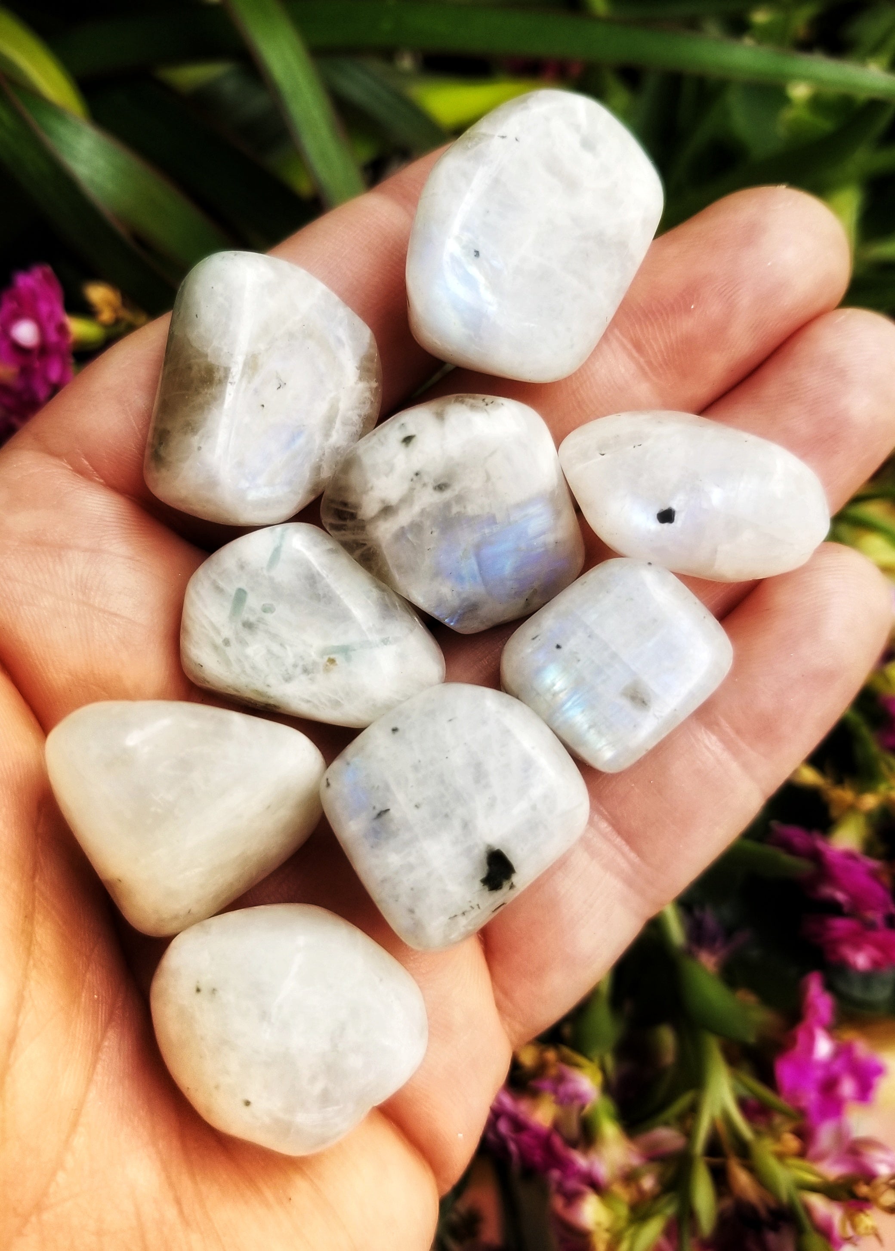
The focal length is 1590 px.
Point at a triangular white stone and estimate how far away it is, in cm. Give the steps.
Position in the image: (182, 803)
Edge pixels: (54, 788), (319, 816)
Size in pixels = √((319 − 54)² + (816 − 788)²) = 266 px
Physical size ≈ 2.7 cm
Depth = focal length × physical size ÷ size in pixels = 1590 × 2.7 ÷ 266 = 16.1 cm
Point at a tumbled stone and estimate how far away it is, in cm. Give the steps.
Position in the image: (530, 238)
Edge pixels: (467, 365), (595, 100)
Size in pixels = √((595 − 467)² + (365 − 100)²) = 294 px
Physical size ≈ 3.2 cm
Depth = focal length × physical size ÷ size in pixels = 1590 × 3.2 ÷ 294 = 17.3 cm
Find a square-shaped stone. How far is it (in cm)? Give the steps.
Position in the image: (616, 662)
Edge pixels: (523, 700), (714, 619)
Size in pixels = √((714 − 523)² + (700 − 619)²) = 207 px
Physical size ≈ 2.2 cm
Depth = focal length × physical size ÷ size in pixels = 1590 × 2.2 ÷ 207 = 16.9 cm
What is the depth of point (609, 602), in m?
0.168
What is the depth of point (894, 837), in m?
0.202
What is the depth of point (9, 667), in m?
0.167
